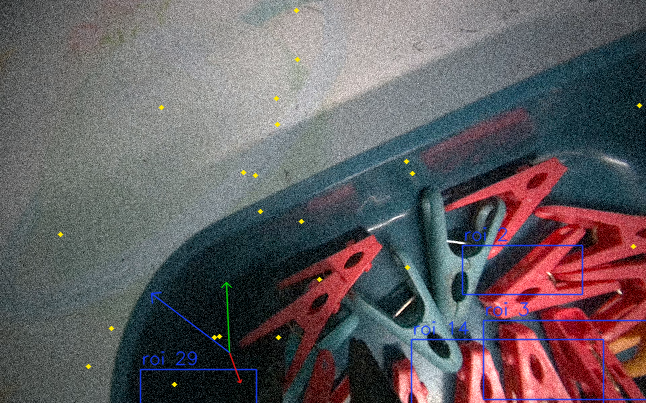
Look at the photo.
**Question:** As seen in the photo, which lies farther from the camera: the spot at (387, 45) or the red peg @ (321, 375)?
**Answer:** The spot at (387, 45)

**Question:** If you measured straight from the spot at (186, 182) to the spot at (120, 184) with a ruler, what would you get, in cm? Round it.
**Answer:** 4cm

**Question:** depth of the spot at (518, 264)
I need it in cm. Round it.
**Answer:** 11cm

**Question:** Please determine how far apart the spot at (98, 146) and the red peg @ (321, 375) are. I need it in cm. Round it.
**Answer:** 19cm

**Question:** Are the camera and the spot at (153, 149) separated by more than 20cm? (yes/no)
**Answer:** No

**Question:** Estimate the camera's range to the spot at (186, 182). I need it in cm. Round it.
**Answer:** 14cm

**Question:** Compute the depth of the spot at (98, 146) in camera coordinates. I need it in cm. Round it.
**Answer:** 15cm

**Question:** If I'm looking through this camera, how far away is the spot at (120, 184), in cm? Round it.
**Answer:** 14cm

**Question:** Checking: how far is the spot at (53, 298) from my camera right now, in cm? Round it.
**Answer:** 14cm

